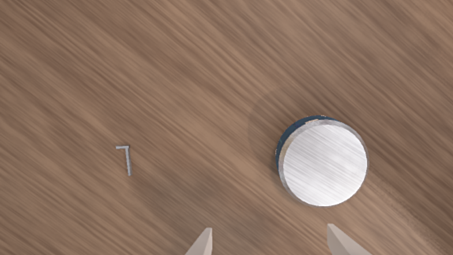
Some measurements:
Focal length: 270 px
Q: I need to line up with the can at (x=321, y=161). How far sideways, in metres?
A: 0.057 metres to the right
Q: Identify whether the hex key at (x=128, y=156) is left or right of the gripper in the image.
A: Left
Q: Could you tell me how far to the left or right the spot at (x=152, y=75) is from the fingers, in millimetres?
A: 105 millimetres to the left
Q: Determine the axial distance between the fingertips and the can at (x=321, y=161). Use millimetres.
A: Around 113 millimetres
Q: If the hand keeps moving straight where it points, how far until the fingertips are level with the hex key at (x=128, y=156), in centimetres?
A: Around 14.5 centimetres
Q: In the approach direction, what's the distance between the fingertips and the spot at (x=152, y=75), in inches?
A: Around 5.7 inches
